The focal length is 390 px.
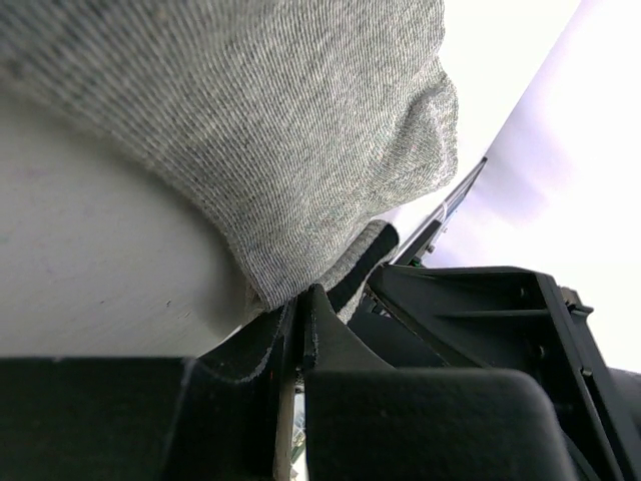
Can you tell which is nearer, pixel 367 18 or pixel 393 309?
pixel 367 18

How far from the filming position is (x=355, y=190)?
13.7cm

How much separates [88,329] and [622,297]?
708mm

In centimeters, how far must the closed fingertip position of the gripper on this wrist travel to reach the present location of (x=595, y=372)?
11.8

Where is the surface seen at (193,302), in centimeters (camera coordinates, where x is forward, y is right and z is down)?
(10.1, -3.2, 1.5)

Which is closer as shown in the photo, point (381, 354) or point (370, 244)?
point (370, 244)

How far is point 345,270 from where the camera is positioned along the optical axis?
170mm

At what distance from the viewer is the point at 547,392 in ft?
0.51

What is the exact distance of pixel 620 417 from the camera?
0.466ft

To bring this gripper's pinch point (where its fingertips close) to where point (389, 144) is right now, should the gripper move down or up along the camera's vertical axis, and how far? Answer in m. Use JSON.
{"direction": "up", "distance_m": 0.052}

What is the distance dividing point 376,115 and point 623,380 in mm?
163

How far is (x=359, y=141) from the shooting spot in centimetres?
12.1

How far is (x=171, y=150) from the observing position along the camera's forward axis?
6.4cm

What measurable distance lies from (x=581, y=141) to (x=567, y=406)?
18.96 inches

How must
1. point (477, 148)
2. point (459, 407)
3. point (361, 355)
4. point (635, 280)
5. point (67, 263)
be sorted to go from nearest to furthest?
point (459, 407) < point (67, 263) < point (361, 355) < point (477, 148) < point (635, 280)

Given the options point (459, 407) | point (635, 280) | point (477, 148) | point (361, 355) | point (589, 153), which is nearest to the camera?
point (459, 407)

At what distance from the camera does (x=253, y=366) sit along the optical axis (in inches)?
2.83

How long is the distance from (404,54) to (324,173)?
42mm

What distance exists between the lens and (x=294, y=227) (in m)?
0.11

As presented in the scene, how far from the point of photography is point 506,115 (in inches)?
19.26

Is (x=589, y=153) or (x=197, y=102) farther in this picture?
(x=589, y=153)

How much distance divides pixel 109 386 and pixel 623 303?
2.382 feet

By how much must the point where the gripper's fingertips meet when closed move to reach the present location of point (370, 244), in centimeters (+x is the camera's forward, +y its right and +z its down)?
(3.1, 2.9, -1.7)

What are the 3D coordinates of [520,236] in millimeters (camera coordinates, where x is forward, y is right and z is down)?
(628, 324, -10)

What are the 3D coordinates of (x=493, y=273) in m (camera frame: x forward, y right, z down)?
(0.183, 0.082, 0.014)

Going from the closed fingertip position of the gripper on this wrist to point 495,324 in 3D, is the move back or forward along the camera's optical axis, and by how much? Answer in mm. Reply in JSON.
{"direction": "forward", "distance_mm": 21}
